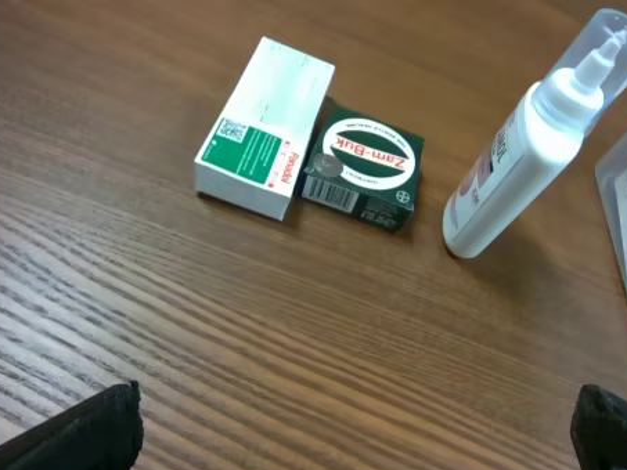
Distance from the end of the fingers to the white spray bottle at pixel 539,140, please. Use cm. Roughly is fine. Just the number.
16

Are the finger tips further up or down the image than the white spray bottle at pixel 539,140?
Down.

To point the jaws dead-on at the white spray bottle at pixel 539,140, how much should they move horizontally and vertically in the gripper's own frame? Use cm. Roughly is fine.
right by 8, then up by 3

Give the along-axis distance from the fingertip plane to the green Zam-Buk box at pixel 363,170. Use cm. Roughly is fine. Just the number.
18

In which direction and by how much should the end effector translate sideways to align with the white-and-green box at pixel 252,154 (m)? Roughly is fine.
left by 0.06

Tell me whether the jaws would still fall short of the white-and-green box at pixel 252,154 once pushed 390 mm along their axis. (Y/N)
N.

